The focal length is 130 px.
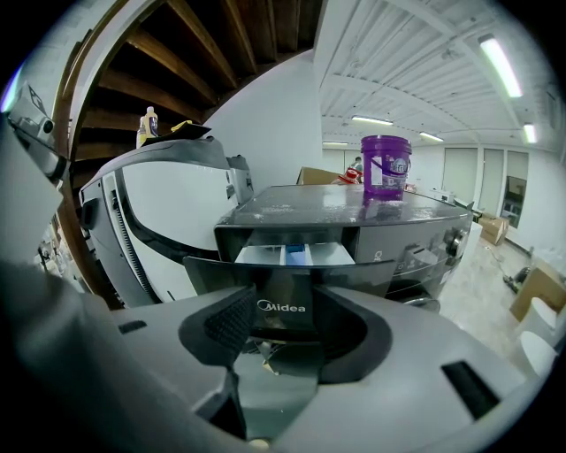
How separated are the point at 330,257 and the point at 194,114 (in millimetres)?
1855

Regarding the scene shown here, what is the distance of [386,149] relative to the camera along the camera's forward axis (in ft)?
1.003

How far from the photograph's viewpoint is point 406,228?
16.2cm

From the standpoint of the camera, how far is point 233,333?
67 mm

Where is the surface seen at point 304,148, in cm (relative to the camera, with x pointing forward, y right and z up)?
(148.6, 23.0, 91.3)

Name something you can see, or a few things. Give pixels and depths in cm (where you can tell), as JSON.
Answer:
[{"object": "drawer", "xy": [295, 255]}, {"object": "purple bucket", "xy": [386, 165], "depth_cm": 32.3}, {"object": "dark washer", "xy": [406, 231], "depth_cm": 16.3}]

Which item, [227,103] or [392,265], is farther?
[227,103]

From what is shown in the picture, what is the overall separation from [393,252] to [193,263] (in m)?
0.265

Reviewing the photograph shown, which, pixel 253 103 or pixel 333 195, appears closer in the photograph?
pixel 333 195

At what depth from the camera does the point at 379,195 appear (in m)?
0.358

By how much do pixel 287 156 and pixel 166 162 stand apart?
1410 millimetres

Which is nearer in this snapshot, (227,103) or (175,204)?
(175,204)

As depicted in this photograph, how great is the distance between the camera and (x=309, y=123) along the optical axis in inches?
54.57

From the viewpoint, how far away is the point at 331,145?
5.420 meters

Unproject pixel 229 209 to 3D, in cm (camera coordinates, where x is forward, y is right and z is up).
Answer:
(51.5, -22.8, 5.7)

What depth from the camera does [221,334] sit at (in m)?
0.056

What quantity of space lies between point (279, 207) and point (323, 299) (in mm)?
200

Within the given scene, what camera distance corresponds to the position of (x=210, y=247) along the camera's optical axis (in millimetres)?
412
